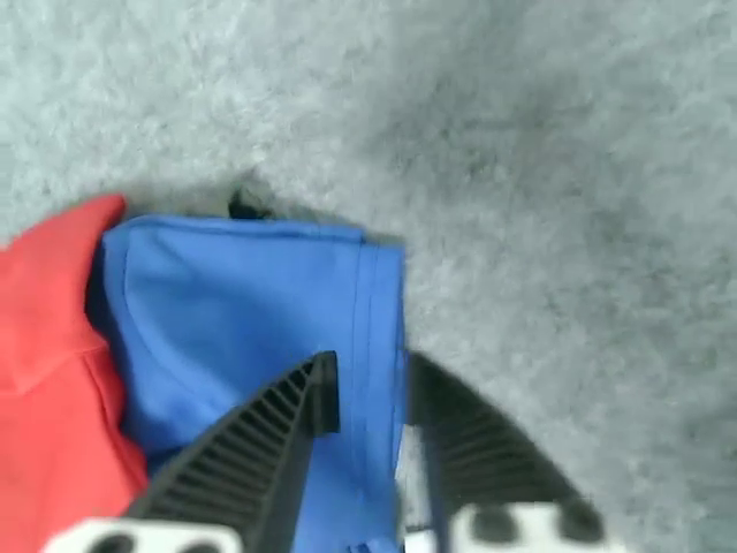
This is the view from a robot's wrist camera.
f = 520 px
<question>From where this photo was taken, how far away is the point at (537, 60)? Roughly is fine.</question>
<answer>Around 19 cm.</answer>
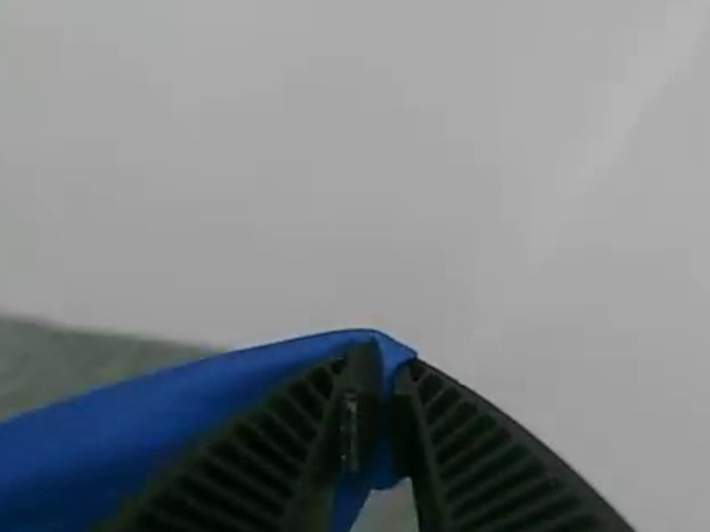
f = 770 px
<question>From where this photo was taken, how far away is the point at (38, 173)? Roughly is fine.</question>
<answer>Around 53 cm.</answer>
